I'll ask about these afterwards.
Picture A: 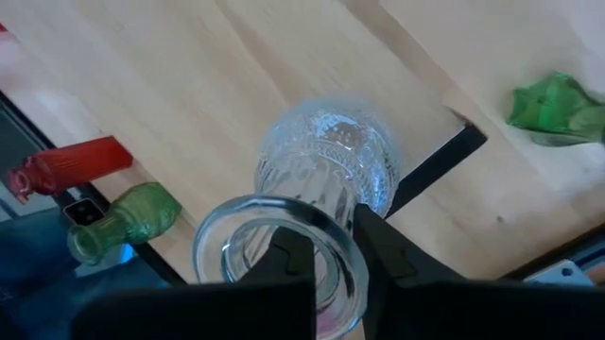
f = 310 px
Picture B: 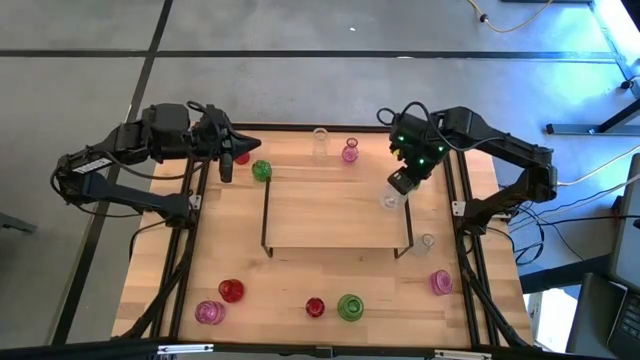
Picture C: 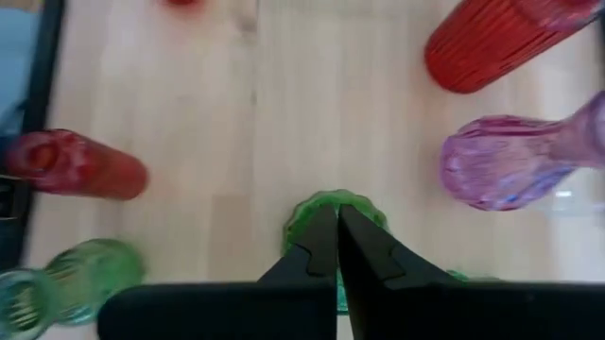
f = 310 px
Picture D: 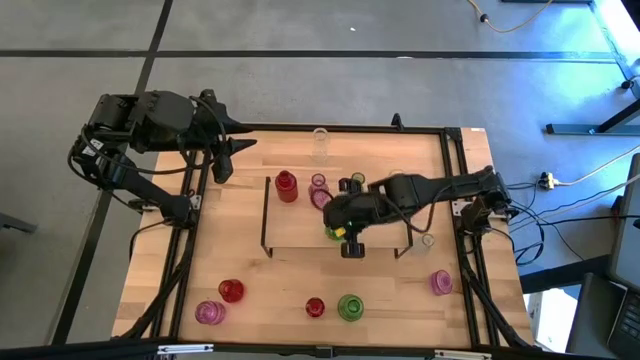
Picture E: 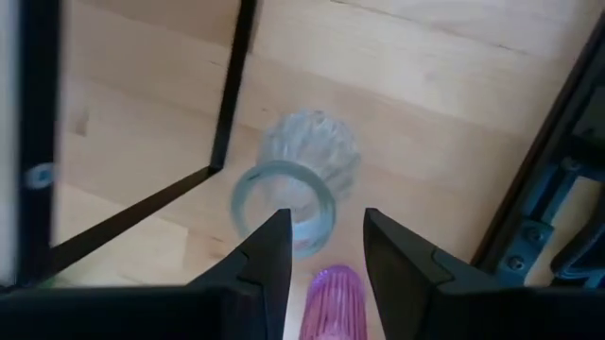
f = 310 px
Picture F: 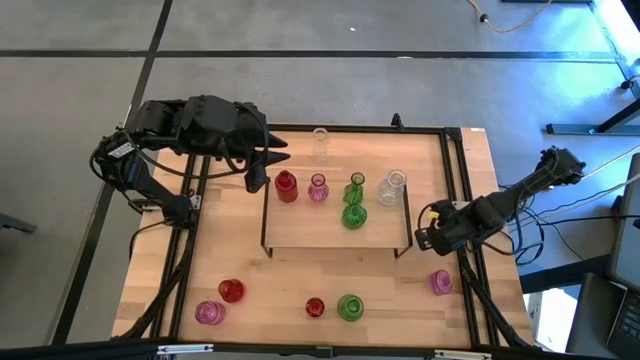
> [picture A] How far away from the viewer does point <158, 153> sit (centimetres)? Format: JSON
{"value_cm": 43}
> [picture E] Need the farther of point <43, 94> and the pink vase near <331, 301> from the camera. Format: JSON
{"value": "pink vase near <331, 301>"}
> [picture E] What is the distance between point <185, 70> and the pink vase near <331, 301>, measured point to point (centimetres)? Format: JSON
{"value_cm": 19}
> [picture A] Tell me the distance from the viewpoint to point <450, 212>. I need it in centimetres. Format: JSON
{"value_cm": 34}
